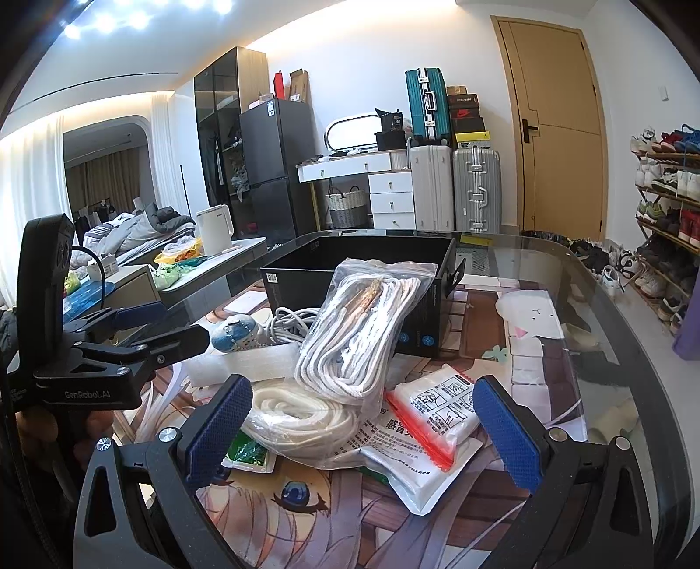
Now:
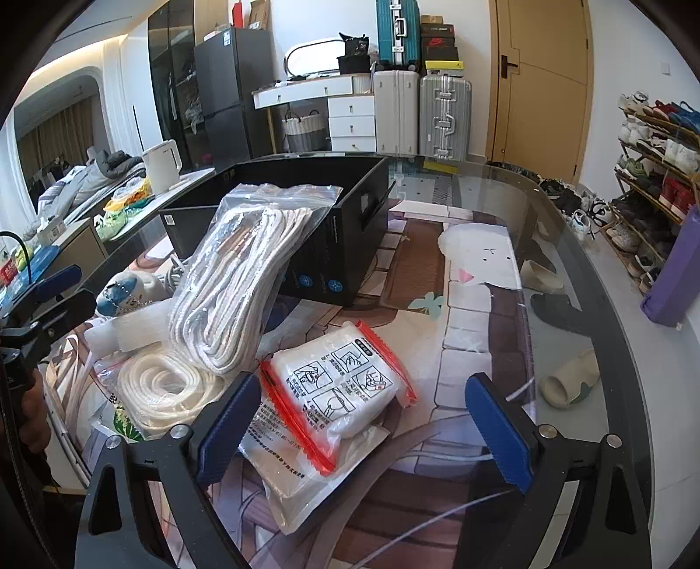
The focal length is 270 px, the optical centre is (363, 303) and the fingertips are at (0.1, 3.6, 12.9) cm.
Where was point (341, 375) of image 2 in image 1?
[452, 397]
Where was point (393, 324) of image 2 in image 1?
[473, 369]
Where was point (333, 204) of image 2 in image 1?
[434, 276]
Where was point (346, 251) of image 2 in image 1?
[440, 312]
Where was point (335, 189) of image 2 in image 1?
[432, 265]
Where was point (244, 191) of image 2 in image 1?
[356, 263]
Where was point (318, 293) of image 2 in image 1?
[412, 347]
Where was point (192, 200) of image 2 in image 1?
[286, 263]
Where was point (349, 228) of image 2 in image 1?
[442, 295]
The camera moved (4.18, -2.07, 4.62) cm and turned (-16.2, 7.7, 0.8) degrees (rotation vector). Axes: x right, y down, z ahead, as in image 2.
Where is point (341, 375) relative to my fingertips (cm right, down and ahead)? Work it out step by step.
Same point in image 1: (452, 397)
Lens distortion: too large to triangulate
Depth by eye: about 11.6 cm
Right of the camera = (x - centre x) * depth / focal length = (341 - 363) * 11.6 / 270 = -0.9 cm
Down from the camera = (y - centre y) * depth / focal length = (375 - 303) * 11.6 / 270 = 3.1 cm
From the fingertips = (right, down, depth) - fingertips = (-0.9, 3.1, 11.6) - (0.1, 3.6, 12.9) = (-1.0, -0.5, -1.3) cm
Between the fingers? yes
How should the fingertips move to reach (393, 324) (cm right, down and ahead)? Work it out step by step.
Same point in image 1: (473, 369)
Lens distortion: too large to triangulate
Depth by eye: about 17.3 cm
Right of the camera = (x - centre x) * depth / focal length = (393 - 363) * 17.3 / 270 = 1.9 cm
Down from the camera = (y - centre y) * depth / focal length = (324 - 303) * 17.3 / 270 = 1.3 cm
From the fingertips = (right, down, depth) - fingertips = (1.9, 1.3, 17.3) - (0.1, 3.6, 12.9) = (1.8, -2.3, 4.4) cm
Between the fingers? no
